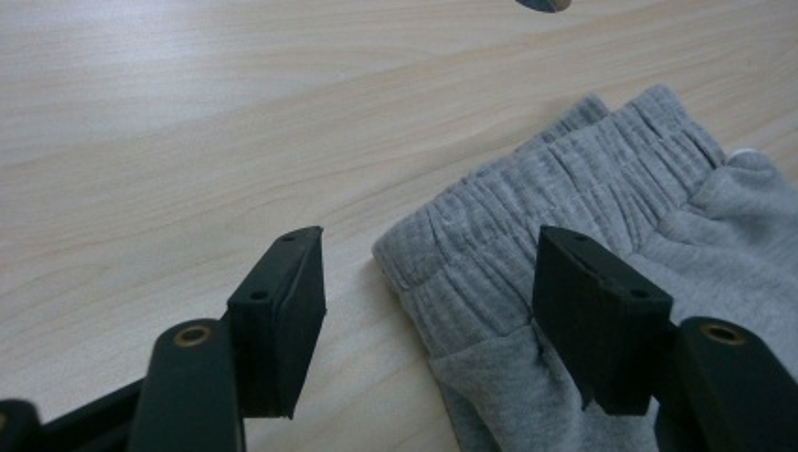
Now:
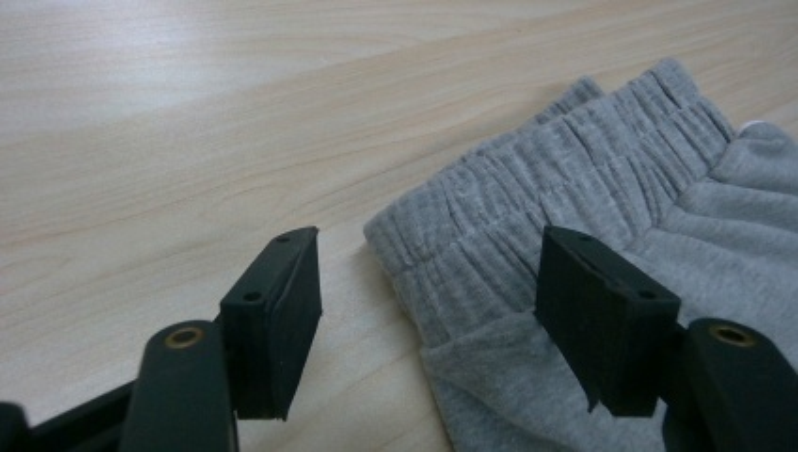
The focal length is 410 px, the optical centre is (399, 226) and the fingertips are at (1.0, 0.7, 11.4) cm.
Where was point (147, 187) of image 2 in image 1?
[177, 198]
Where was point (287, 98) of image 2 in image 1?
[306, 112]
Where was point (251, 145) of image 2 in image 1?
[273, 158]
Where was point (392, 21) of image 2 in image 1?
[405, 35]
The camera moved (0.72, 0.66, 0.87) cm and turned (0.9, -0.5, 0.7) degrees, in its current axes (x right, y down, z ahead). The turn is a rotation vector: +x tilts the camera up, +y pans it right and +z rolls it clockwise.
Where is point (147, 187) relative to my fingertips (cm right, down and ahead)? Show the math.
Match in image 1: (177, 198)
Lens distortion: small
Corrected for the turn = (177, 198) rotated by (-0.9, 0.5, -0.7) degrees = (182, 207)
Disparity in x = 182 − 147 = 35 px
Pixels from centre = 182 − 399 = -217 px
Depth = (focal length × move right − pixels from centre × move ahead) / disparity = (410 × 0.72 − (-217) × 0.87) / 35 = (295.2 − (-188.79)) / 35 = 483.99 / 35 = 13.8 cm
Right of the camera = (x − centre x) × depth / focal length = (147 − 399) × 13.8 / 410 = -8.5 cm
Down from the camera = (y − centre y) × depth / focal length = (187 − 226) × 13.8 / 410 = -1.3 cm
Offset = (right, down, depth) − fingertips = (-8.5, -1.3, 13.8) − (1.0, 0.7, 11.4) = (-9.5, -2.0, 2.4) cm
Between the fingers? no
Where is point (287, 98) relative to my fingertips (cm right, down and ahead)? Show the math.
Match in image 1: (306, 112)
Lens distortion: small
Corrected for the turn = (306, 112) rotated by (-0.9, 0.5, -0.7) degrees = (309, 120)
Disparity in x = 309 − 287 = 22 px
Pixels from centre = 309 − 399 = -90 px
Depth = (focal length × move right − pixels from centre × move ahead) / disparity = (410 × 0.72 − (-90) × 0.87) / 22 = (295.2 − (-78.3)) / 22 = 373.5 / 22 = 17.0 cm
Right of the camera = (x − centre x) × depth / focal length = (287 − 399) × 17.0 / 410 = -4.6 cm
Down from the camera = (y − centre y) × depth / focal length = (98 − 226) × 17.0 / 410 = -5.3 cm
Offset = (right, down, depth) − fingertips = (-4.6, -5.3, 17.0) − (1.0, 0.7, 11.4) = (-5.6, -6.0, 5.6) cm
Between the fingers? no
